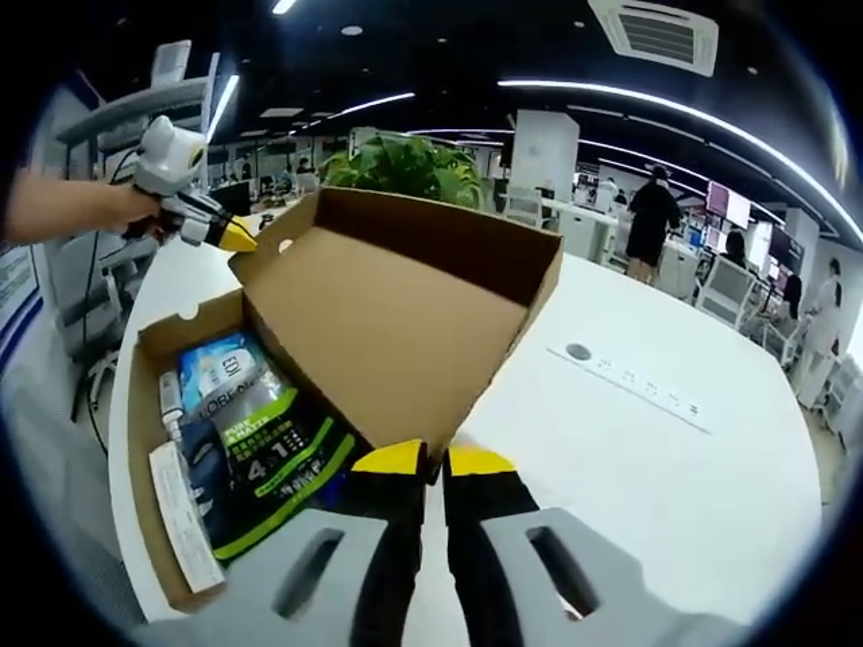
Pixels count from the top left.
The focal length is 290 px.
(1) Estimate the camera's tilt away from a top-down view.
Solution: 58°
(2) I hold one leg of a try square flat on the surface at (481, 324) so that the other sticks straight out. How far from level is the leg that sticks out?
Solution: 63°
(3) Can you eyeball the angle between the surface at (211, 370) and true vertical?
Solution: 82°
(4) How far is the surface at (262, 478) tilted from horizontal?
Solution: 10°
